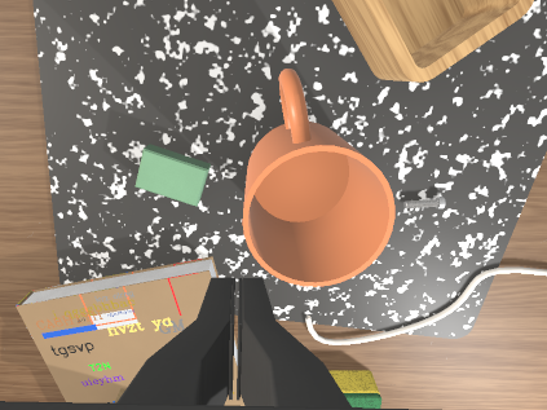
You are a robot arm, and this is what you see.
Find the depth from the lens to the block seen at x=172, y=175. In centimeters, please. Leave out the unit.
28
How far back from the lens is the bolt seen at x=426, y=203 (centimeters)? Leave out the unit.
31
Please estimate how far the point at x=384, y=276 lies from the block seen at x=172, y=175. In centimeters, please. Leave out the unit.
19
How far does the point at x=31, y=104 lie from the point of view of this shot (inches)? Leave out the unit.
11
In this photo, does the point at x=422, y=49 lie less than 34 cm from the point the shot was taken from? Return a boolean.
True
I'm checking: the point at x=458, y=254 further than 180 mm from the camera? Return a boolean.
True
